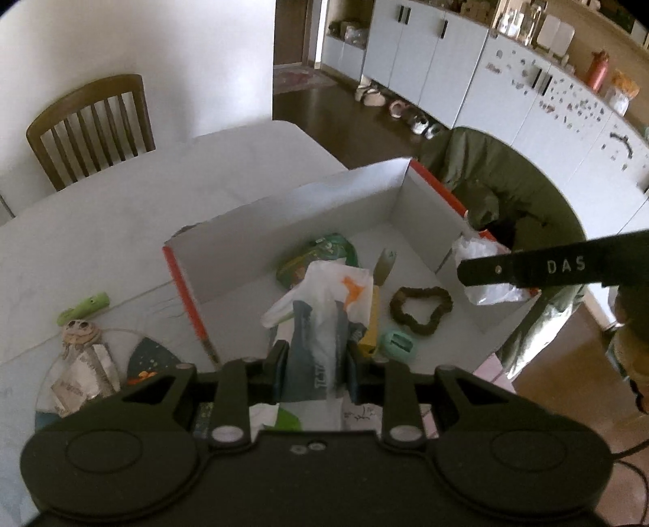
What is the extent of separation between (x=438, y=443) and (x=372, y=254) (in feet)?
1.061

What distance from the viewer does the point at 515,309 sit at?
0.941ft

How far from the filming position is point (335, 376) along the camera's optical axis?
12.1cm

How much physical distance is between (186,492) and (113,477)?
1.5 centimetres

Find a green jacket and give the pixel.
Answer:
(507, 195)

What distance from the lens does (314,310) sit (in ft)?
0.443

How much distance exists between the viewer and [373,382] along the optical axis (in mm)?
97

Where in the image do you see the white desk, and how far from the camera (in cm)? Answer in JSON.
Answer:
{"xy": [122, 227], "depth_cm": 34.7}

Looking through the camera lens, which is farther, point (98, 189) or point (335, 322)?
point (98, 189)

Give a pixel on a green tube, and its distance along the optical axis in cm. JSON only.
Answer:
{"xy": [83, 308], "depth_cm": 26.4}

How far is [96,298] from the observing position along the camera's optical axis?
10.74 inches

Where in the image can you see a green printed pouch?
[321,256]

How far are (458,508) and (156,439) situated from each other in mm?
60

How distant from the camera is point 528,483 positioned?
3.7cm

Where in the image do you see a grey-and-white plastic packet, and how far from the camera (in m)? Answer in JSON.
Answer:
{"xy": [321, 324], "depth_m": 0.130}

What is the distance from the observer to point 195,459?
0.150ft

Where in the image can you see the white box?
(284, 227)

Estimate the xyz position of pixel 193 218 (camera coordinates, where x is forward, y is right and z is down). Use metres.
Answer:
(0.375, -0.181, -0.074)

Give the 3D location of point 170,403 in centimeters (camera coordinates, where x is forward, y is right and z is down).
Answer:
(6.5, -4.1, 3.4)

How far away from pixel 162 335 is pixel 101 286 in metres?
0.117

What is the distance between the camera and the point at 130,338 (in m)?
0.266

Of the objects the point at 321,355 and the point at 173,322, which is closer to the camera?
the point at 321,355

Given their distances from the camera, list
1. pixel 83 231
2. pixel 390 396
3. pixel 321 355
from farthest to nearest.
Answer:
pixel 83 231 > pixel 321 355 > pixel 390 396
